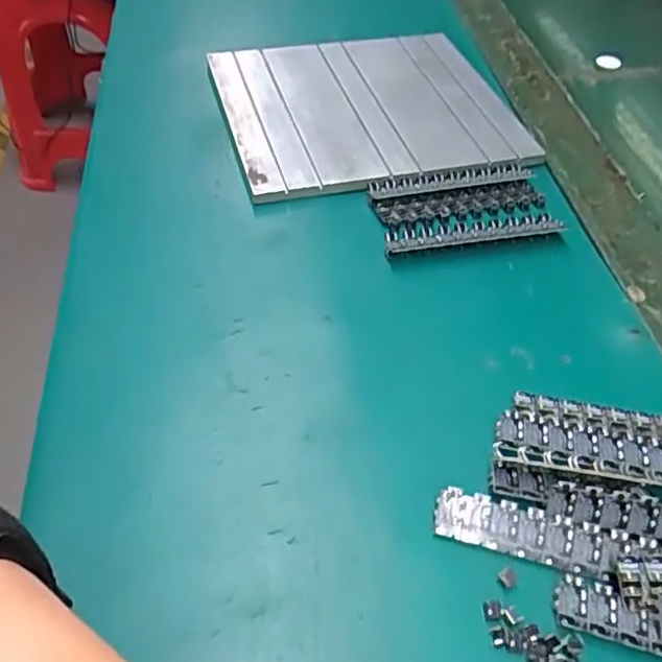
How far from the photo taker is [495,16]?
0.59 metres

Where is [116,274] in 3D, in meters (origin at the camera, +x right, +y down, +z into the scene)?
(-0.116, -0.031, 0.348)

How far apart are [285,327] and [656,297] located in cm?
20.8

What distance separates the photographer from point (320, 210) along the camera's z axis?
15.67 inches

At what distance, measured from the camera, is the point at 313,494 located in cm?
27.5

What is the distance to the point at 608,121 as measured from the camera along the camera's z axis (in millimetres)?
483

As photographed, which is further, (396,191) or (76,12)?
(76,12)

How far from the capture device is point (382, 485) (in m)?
0.28

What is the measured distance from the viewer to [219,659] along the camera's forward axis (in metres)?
0.23

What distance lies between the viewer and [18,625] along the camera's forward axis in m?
0.17

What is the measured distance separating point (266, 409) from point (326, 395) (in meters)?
0.03

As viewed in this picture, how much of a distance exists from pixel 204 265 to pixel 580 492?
0.22 meters

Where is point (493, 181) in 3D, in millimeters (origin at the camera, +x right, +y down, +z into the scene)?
(105, -97, 417)

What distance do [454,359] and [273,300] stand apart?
100 mm

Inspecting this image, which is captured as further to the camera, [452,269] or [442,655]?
[452,269]

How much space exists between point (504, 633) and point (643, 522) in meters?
0.07

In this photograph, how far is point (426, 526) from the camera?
0.27 meters

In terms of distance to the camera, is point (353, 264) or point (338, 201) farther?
point (338, 201)

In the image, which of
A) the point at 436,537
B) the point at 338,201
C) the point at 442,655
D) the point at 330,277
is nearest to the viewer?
the point at 442,655

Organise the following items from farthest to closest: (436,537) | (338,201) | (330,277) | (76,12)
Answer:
(76,12) → (338,201) → (330,277) → (436,537)

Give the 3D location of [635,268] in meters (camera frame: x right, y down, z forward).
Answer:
(0.176, -0.036, 0.372)

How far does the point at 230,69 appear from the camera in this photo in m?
0.49

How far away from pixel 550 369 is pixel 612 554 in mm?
97
